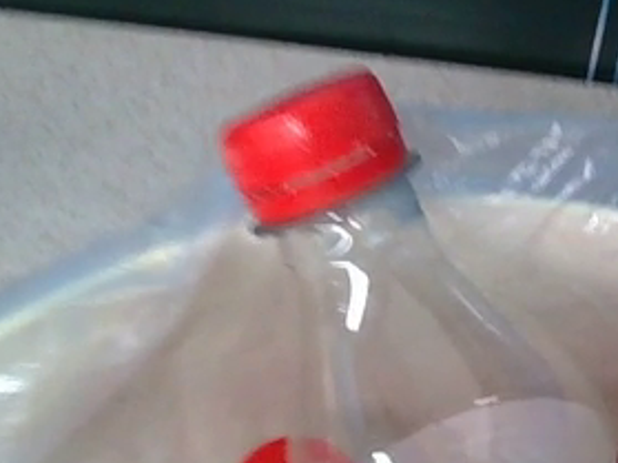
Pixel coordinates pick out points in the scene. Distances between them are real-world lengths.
How much is the distance from the point at (x=9, y=89) to the point at (x=200, y=165)? 6.2 inches
Estimate the true distance between the point at (x=517, y=450) and the point at (x=492, y=399). 0.4 inches
Is the point at (x=200, y=165) farther from the camera than the point at (x=492, y=399)? Write 1 for yes and 0 for no. 1
Where along the depth axis is the point at (x=468, y=140), counting from the camera? 6.4 inches
how far away is the point at (x=517, y=450) from the camera in this shot 5.7 inches
Could you check which is nearer to the camera, the point at (x=165, y=264) or the point at (x=9, y=89)? the point at (x=165, y=264)
Work out how far the point at (x=351, y=450) is from the camera's viewpoint. 5.7 inches
